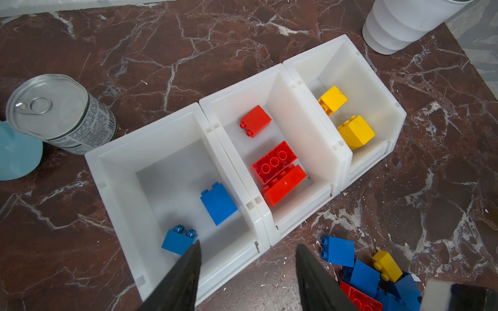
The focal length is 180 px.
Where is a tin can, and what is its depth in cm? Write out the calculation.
Position in the image: (59, 113)
Endpoints: (51, 144), (76, 82)
Span in pixels = √((76 - 51)² + (144 - 82)²) = 67 px
Physical span ≈ 7.2 cm
Distance from the camera = focal length · physical span / span in pixels = 180 · 7.2 / 67 = 19.3 cm
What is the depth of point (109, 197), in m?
0.163
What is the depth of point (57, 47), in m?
0.276
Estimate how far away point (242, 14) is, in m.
0.349
